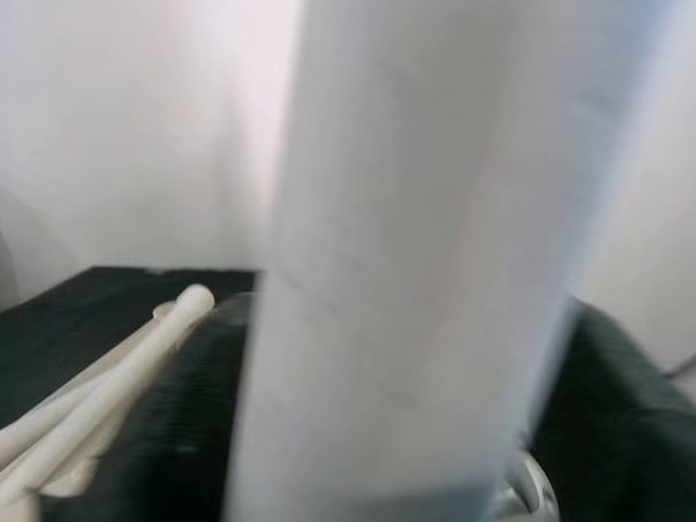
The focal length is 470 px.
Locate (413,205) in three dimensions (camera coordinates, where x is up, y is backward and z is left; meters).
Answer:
(0.006, -0.054, -0.007)

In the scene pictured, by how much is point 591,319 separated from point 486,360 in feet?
0.073

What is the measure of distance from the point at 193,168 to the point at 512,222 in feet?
2.698

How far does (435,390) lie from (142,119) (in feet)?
2.803

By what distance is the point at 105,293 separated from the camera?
2.774 ft

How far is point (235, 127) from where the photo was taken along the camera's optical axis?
788mm

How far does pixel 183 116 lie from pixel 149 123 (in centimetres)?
6.1

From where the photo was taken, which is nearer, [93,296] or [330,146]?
[330,146]

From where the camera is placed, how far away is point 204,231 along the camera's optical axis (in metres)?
0.852

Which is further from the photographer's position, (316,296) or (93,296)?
(93,296)

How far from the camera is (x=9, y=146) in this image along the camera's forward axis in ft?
2.689

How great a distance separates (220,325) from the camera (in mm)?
74

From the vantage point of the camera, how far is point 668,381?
61 millimetres

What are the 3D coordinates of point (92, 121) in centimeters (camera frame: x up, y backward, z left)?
(23.4, -80.0, 42.8)

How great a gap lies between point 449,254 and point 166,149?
2.740 ft

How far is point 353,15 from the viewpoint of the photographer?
0.049 metres

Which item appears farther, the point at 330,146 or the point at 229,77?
the point at 229,77

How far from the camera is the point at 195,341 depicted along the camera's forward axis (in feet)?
0.233

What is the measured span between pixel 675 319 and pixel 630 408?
92.4cm

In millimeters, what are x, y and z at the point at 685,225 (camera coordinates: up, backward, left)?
(59, -766, -555)

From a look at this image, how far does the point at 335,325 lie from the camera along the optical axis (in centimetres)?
6.0
